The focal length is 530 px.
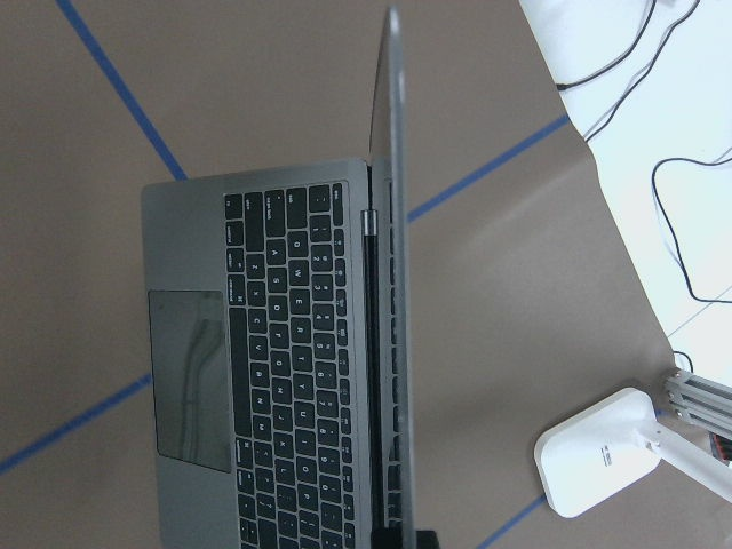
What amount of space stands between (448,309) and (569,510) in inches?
11.35

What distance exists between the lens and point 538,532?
0.622 m

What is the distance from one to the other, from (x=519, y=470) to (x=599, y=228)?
0.957ft

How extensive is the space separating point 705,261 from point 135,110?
0.744m

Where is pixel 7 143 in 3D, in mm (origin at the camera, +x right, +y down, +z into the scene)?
(-294, -109, 433)

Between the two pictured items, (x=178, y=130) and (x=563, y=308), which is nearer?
(x=178, y=130)

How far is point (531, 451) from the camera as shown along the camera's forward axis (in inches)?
24.04

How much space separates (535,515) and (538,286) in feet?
0.890

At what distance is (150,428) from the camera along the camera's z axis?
49.0 cm

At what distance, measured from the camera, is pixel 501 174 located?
21.90 inches

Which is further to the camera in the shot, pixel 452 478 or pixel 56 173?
pixel 452 478

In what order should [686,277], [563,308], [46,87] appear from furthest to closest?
[686,277] > [563,308] > [46,87]

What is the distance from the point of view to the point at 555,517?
0.629 metres

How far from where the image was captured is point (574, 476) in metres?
0.613

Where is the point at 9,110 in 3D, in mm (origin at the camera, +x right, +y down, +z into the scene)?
(-291, -136, 432)

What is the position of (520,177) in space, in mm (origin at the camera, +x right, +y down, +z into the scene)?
(164, -105, 564)

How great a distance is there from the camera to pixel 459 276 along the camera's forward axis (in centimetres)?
55.3

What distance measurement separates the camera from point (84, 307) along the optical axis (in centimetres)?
46.5

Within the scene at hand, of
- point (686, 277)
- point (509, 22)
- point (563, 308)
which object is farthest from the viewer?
point (686, 277)

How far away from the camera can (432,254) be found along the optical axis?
541 millimetres

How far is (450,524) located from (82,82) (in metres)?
0.565

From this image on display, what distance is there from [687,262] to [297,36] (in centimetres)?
60.0
